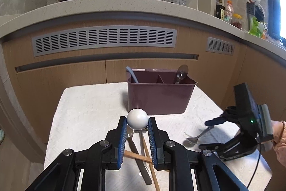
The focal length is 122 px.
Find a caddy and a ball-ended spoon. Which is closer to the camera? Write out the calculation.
Caddy: pixel (160, 96), depth ≈ 30.7 cm
Ball-ended spoon: pixel (137, 119), depth ≈ 11.1 cm
Depths: 11.1 < 30.7
Closer to the camera: ball-ended spoon
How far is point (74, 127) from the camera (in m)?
0.28
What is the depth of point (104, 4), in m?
0.32
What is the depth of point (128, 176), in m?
0.19
